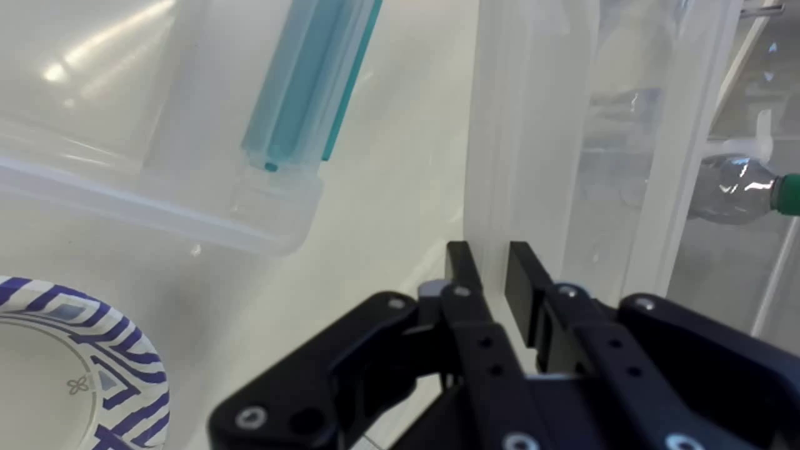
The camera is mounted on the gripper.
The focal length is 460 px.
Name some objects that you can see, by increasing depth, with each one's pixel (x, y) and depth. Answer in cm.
blue patterned paper plate: [76, 373]; 23.7 cm
clear plastic container: [209, 120]; 26.1 cm
clear plastic bottle: [733, 189]; 35.3 cm

